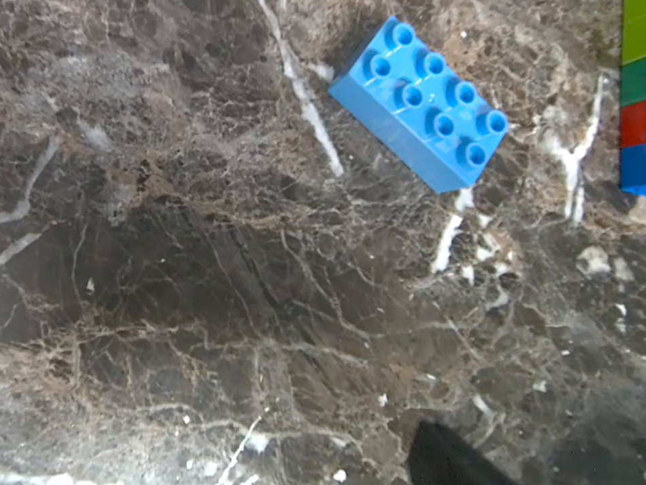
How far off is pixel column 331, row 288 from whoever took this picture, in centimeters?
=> 19.2 centimeters
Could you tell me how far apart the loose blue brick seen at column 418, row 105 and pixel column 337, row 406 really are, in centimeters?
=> 11.2 centimeters
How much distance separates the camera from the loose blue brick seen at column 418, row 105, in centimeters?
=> 18.7 centimeters
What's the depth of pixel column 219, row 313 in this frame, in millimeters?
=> 172 millimeters
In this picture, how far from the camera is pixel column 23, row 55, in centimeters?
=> 14.2 centimeters
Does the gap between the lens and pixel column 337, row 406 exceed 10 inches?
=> no
